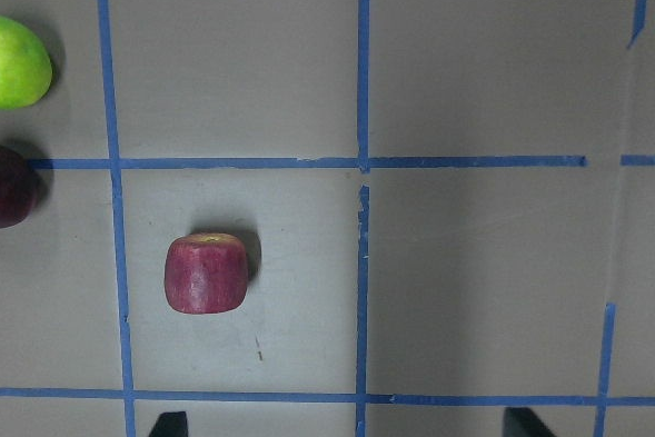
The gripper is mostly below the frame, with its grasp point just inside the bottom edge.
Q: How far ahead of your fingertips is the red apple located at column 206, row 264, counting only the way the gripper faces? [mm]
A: It's 280 millimetres.
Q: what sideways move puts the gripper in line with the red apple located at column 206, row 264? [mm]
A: Probably 96 millimetres left.
